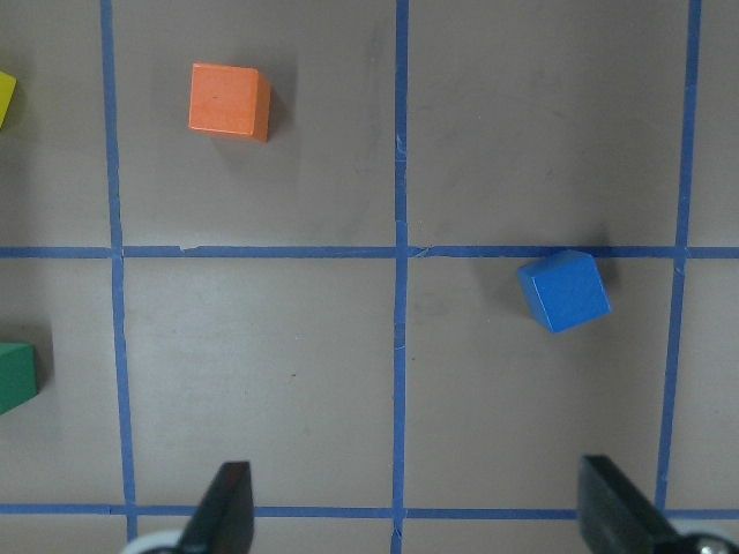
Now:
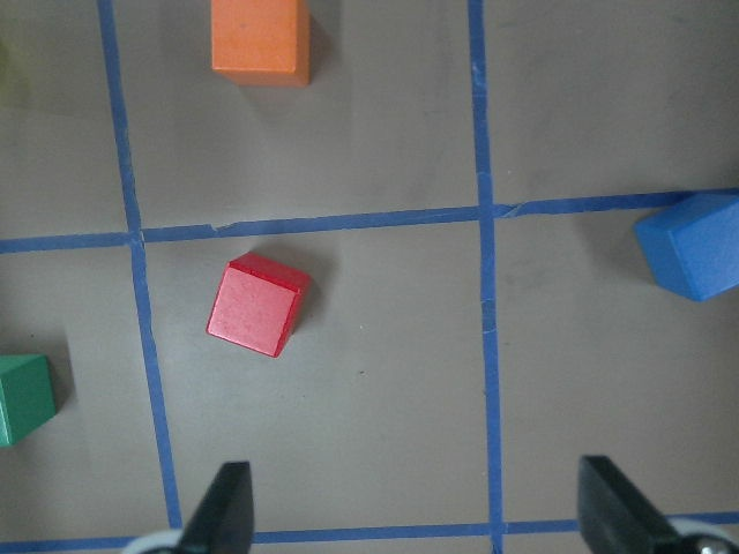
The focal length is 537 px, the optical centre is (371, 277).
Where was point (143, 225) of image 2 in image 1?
[124, 243]
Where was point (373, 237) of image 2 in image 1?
[310, 265]
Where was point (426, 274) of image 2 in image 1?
[351, 298]
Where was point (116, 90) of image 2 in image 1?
[111, 134]
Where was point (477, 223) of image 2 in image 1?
[394, 260]
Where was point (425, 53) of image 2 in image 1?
[359, 125]
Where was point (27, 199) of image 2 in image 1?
[29, 214]
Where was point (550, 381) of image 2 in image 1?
[446, 392]
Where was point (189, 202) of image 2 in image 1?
[163, 227]
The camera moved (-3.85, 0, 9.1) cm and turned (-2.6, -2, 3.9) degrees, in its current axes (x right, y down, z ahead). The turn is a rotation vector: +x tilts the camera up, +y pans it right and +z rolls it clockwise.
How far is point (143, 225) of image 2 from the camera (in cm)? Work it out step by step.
In image 1: (124, 243)
Lens distortion: small
Without the rotation = (124, 243) rotated by (2.6, 2, -3.9) degrees = (143, 235)
Parallax in y = 235 − 225 = 10 px
Pixels from centre = 235 − 277 = -42 px
Depth = (focal length × move down − pixels from centre × move ahead) ÷ parallax = (537 × 0 − (-42) × 9.1) ÷ 10 = (0 − (-382.2)) ÷ 10 = 382.2 ÷ 10 = 38.2 cm
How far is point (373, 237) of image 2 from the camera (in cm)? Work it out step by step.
In image 1: (310, 265)
Lens distortion: small
Without the rotation = (310, 265) rotated by (2.6, 2, -3.9) degrees = (327, 244)
Parallax in x = 327 − 373 = -46 px
Pixels from centre = 327 − 371 = -44 px
Depth = (focal length × move right − pixels from centre × move ahead) ÷ parallax = (537 × (-3.85) − (-44) × 9.1) ÷ (-46) = (-2067.45 − (-400.4)) ÷ (-46) = -1667.05 ÷ (-46) = 36.2 cm
